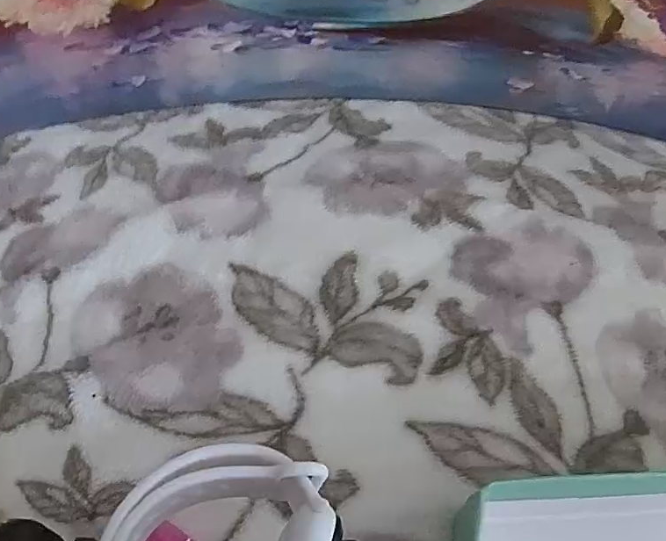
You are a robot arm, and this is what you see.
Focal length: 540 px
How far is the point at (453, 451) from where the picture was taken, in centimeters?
Relative to the camera, the point at (453, 451) sits at a depth of 17.3 centimeters.
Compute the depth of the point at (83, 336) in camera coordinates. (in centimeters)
The camera is separated from the point at (83, 336) by 20.0 centimeters.
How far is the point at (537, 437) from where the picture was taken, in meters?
Seen from the camera, the point at (537, 437) lies at a depth of 0.177 meters.
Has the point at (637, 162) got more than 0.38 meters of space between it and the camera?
No.
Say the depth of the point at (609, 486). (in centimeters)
The point at (609, 486) appears at a camera distance of 14.0 centimeters.
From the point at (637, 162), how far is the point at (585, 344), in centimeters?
The point at (637, 162) and the point at (585, 344) sit about 15.4 centimeters from each other.
